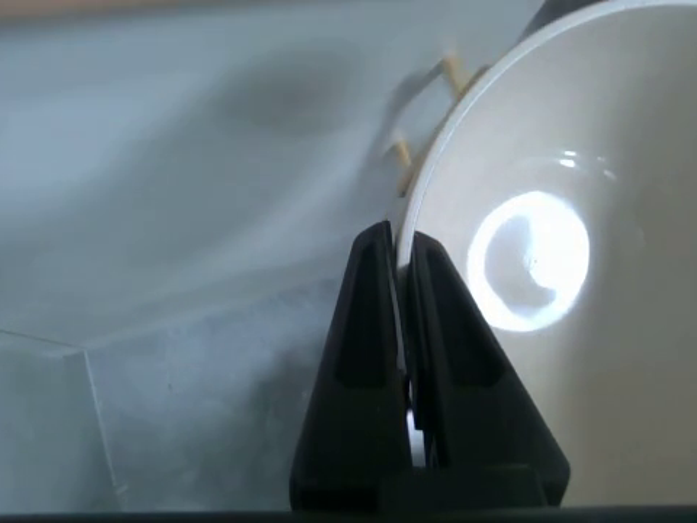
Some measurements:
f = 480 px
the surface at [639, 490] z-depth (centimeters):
13
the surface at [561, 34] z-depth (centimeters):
11
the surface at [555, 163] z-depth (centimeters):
16
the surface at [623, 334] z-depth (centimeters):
16
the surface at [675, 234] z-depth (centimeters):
16
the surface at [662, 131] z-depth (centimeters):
14
